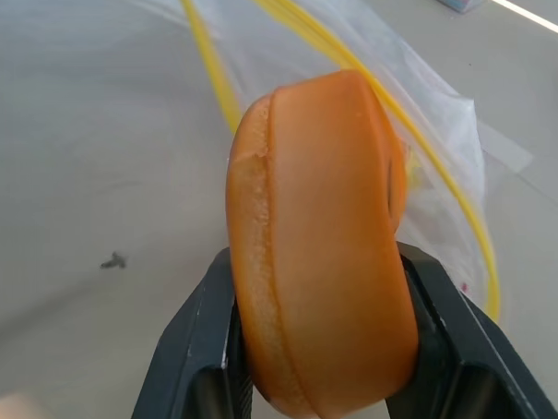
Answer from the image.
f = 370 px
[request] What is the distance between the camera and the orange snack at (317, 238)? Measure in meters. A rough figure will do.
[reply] ~0.06 m
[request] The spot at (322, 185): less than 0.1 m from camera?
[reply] yes
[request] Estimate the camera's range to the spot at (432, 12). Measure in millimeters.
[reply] ~363 mm
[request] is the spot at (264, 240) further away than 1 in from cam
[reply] yes
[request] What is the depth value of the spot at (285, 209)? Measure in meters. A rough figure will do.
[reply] ~0.06 m
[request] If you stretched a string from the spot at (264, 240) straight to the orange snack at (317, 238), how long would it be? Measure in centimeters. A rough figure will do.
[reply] ~1 cm
